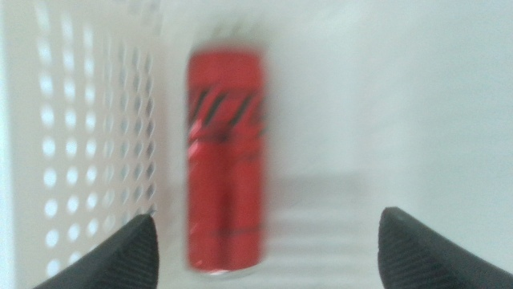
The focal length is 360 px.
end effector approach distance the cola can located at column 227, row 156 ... 4 inches
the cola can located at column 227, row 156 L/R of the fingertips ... left
